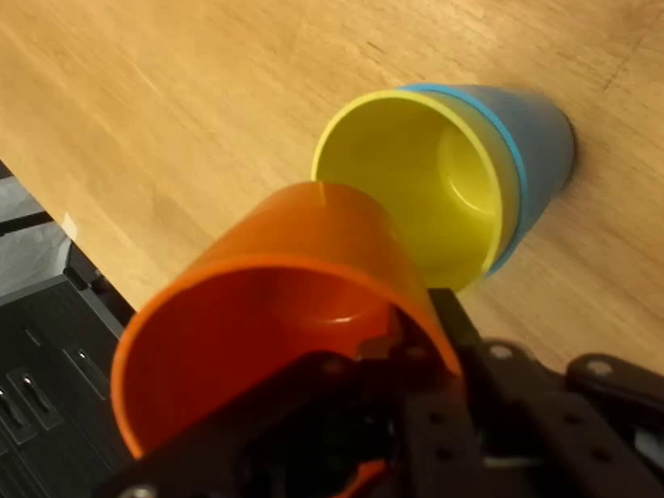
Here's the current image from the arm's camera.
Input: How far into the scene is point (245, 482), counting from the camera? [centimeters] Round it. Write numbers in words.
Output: nine centimetres
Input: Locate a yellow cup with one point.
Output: (416, 178)
